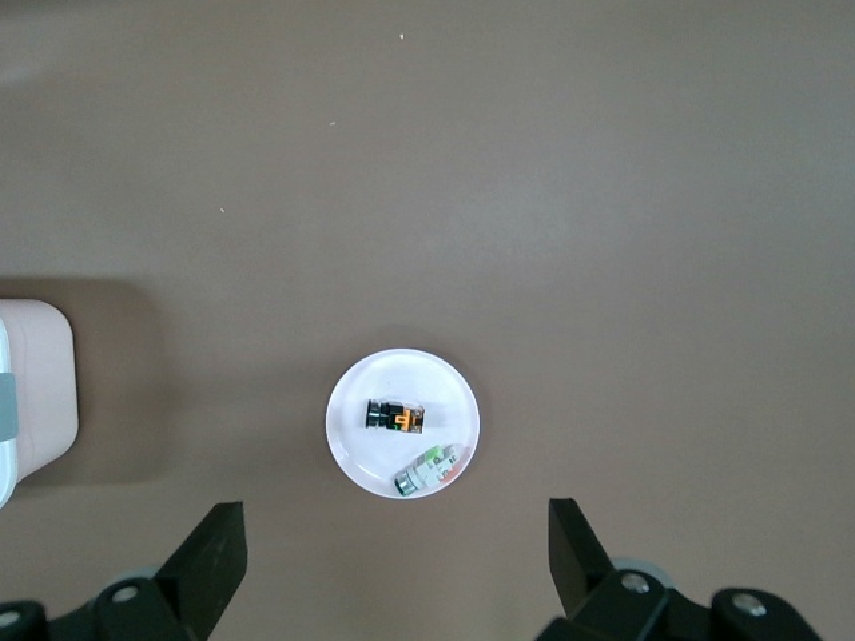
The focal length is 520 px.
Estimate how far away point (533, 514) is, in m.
0.64
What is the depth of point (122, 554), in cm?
65.0
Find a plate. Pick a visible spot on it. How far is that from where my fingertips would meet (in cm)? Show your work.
Where the fingertips would meet: at (396, 510), depth ≈ 16.4 cm
Plate: at (361, 448), depth ≈ 63.5 cm
Ahead = object depth - fingertip depth = 63.5 - 16.4 = 47.1 cm
Right of the fingertips ≈ -7.4 cm
Down from the fingertips ≈ 9.4 cm
Straight-line distance = sqrt(ahead^2 + right^2 + down^2) = sqrt(47.1^2 + (-7.4)^2 + 9.4^2) = 48.6 cm
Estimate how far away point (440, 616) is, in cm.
65.5
